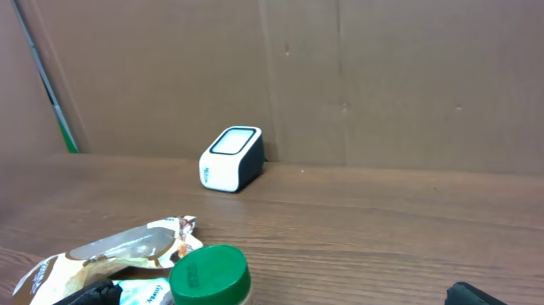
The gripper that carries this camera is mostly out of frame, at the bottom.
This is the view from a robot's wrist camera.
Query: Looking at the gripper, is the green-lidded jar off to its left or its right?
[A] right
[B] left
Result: B
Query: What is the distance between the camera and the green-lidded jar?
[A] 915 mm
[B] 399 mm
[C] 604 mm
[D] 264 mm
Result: D
